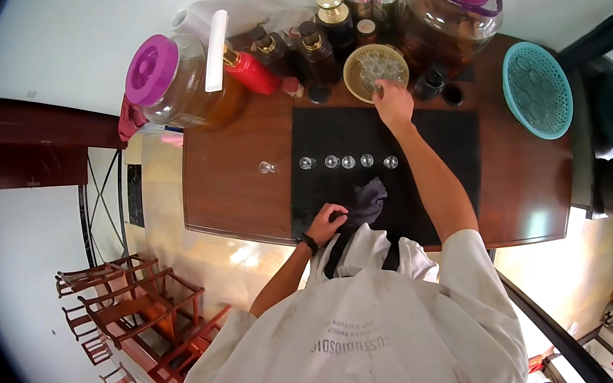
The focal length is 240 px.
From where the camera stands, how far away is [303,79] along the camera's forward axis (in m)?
0.650

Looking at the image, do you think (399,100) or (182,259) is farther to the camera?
(182,259)

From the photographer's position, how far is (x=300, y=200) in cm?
67.1

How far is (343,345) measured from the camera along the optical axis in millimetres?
230

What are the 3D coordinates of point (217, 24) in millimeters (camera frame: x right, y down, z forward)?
(-206, -355, 402)

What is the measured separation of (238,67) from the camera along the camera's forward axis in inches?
19.55

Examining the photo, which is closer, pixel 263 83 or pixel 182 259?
pixel 263 83

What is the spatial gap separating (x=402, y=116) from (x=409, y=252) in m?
0.284

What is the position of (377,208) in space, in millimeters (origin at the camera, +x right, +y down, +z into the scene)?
(178, 45, 591)

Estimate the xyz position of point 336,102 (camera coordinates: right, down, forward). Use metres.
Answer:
(0.081, -0.243, 0.622)

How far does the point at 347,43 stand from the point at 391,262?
21.52 inches

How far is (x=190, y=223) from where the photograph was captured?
0.780m

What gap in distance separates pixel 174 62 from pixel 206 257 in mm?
1602

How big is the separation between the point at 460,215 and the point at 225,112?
62.2 centimetres

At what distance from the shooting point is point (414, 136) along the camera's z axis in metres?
0.409

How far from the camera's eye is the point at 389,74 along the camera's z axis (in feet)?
1.759

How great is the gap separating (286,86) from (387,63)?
270 millimetres

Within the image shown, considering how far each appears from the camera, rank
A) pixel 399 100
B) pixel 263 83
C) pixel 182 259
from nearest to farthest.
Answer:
pixel 399 100 → pixel 263 83 → pixel 182 259

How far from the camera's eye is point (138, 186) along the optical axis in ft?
6.170

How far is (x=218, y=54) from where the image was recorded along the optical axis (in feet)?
1.354

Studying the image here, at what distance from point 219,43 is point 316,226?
0.476m

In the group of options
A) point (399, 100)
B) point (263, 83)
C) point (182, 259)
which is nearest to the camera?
point (399, 100)
